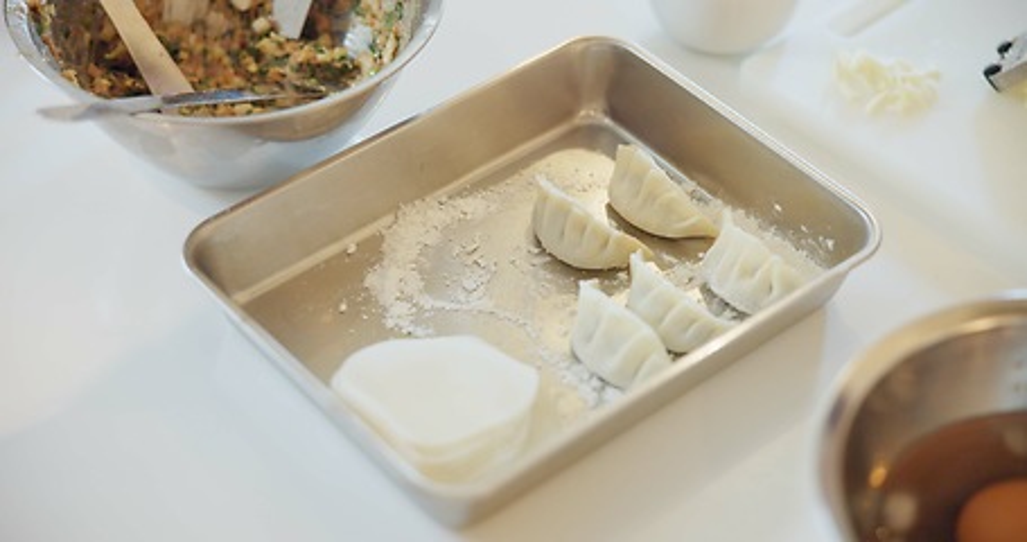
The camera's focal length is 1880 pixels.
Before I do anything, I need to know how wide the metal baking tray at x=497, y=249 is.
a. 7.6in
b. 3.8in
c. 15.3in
a
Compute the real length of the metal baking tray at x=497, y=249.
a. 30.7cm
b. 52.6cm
a
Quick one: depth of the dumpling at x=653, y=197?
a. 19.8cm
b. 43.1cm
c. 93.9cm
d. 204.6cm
c
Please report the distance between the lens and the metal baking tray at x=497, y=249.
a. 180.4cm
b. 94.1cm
b
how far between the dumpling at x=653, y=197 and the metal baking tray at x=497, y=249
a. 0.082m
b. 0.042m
a
